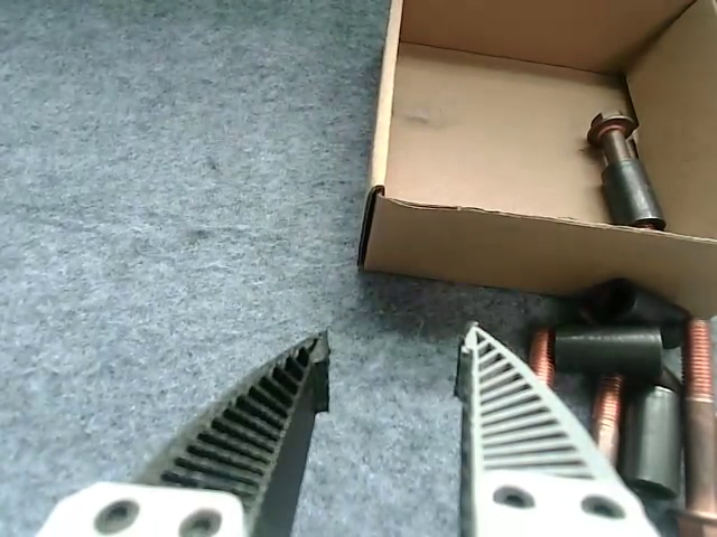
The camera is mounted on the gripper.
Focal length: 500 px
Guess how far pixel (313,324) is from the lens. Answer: I'd say 7.5 in.
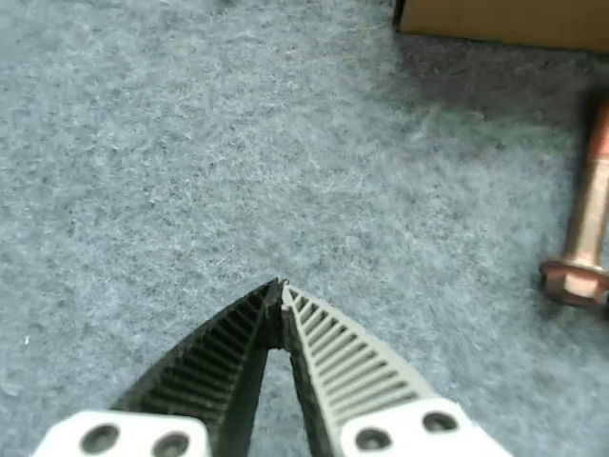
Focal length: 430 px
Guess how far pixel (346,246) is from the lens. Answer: I'd say 5.8 in.
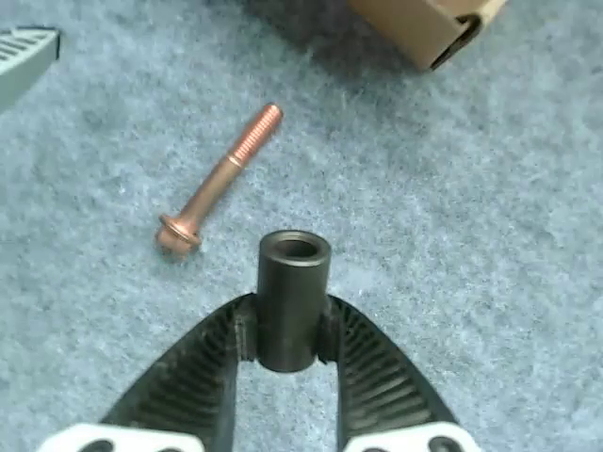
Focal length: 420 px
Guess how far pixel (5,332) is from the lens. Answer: I'd say 7.5 in.
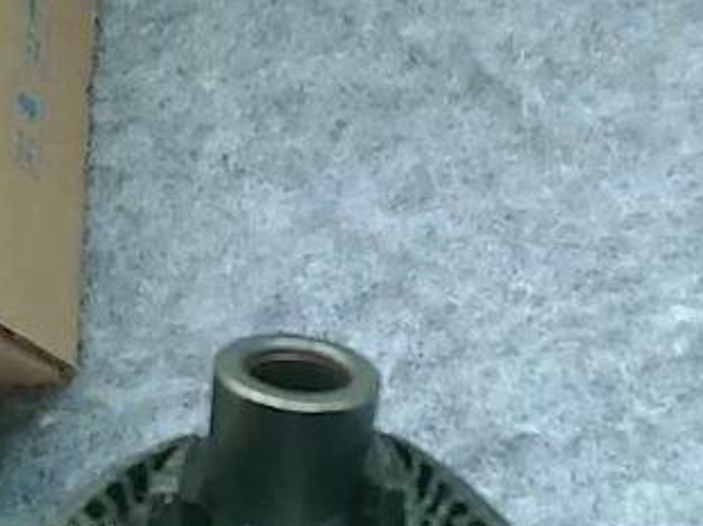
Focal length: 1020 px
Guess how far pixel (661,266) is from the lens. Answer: I'd say 7.2 in.
